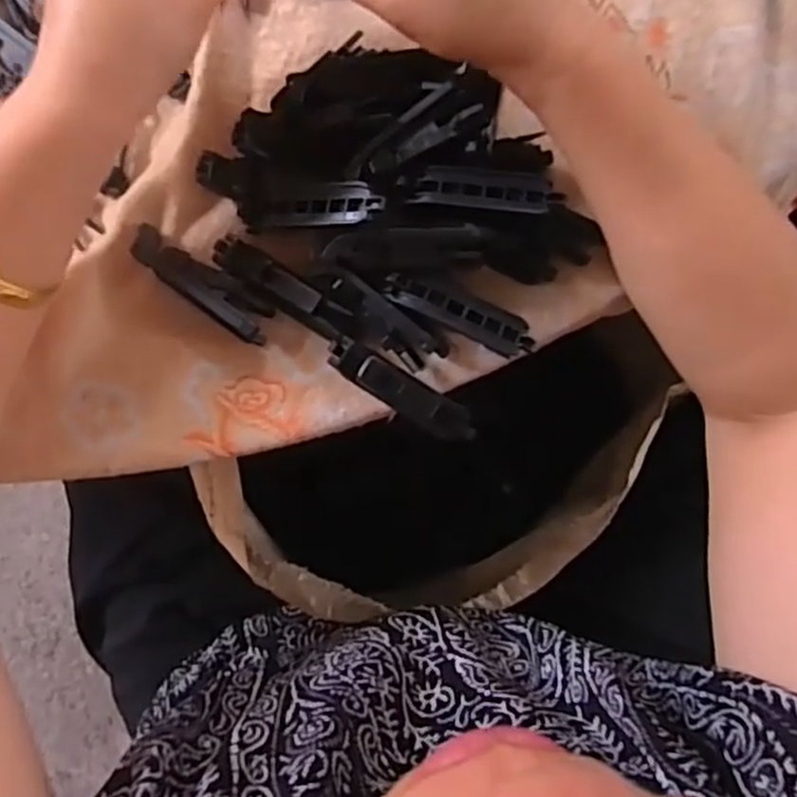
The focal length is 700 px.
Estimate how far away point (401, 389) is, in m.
0.319
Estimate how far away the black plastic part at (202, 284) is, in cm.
32.8
